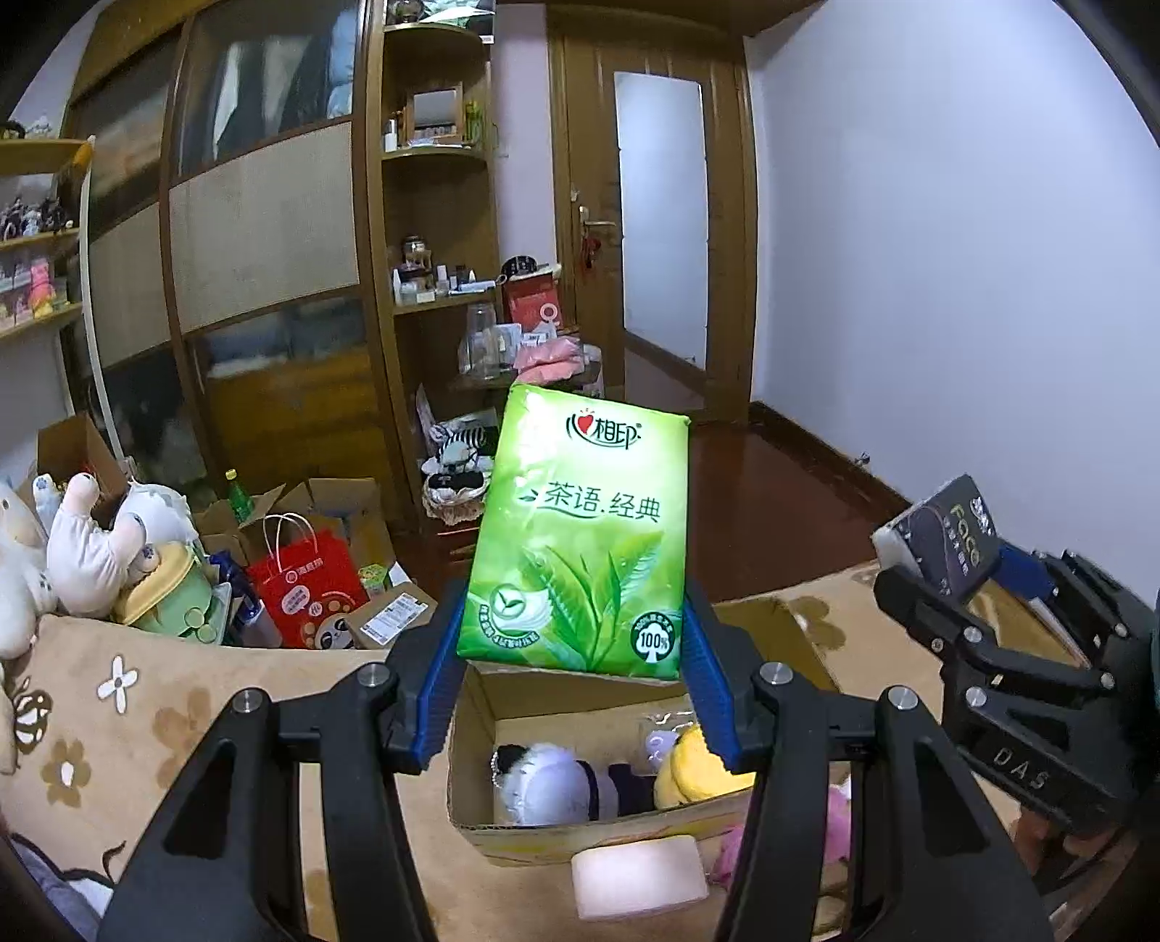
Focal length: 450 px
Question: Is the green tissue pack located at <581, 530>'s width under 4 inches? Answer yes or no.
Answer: Yes.

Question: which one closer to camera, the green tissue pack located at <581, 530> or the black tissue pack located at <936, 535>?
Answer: green tissue pack

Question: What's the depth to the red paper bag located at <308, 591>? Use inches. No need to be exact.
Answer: 32

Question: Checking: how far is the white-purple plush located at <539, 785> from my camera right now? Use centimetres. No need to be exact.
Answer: 24

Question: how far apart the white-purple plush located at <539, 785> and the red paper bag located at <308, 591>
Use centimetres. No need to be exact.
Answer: 79

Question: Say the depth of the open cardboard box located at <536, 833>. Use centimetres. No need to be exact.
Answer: 18

